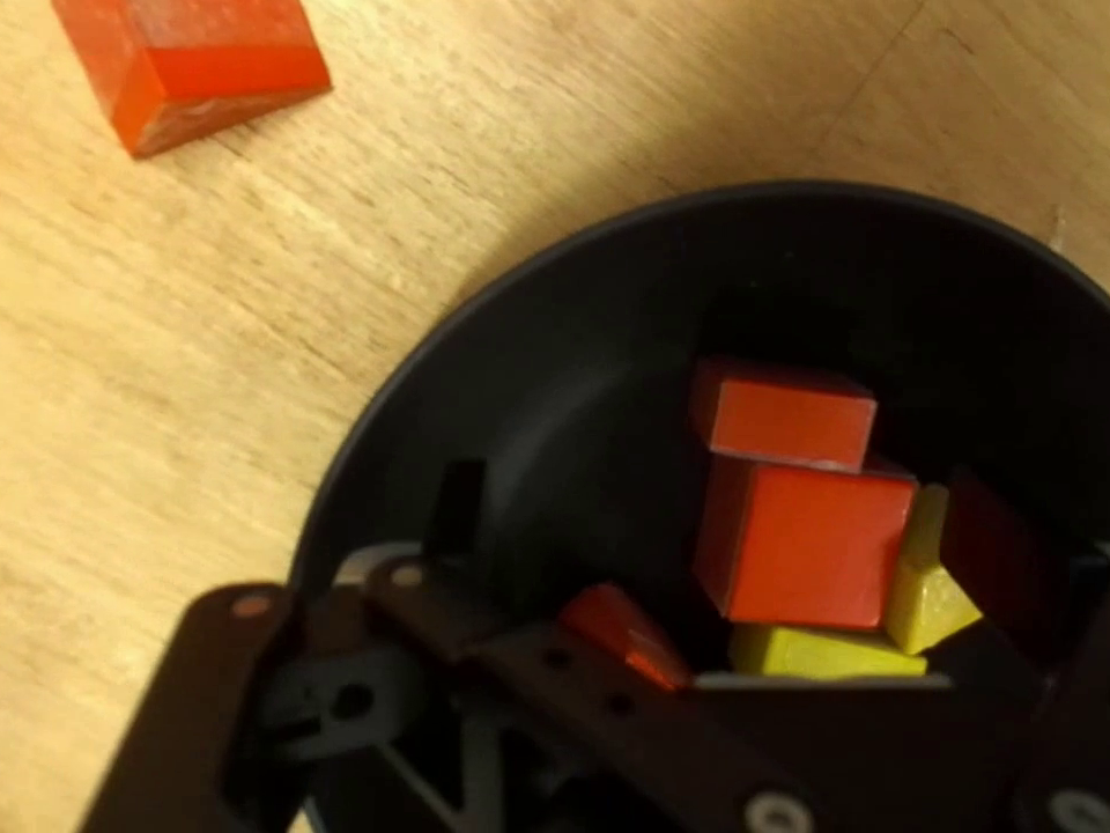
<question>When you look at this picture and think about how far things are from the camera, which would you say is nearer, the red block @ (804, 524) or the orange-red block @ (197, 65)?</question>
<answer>orange-red block</answer>
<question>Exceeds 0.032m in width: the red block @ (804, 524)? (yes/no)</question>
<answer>yes</answer>
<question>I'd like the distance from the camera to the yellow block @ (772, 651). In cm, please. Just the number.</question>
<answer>18.5</answer>
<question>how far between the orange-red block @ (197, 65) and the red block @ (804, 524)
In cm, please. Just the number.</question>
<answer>14.3</answer>
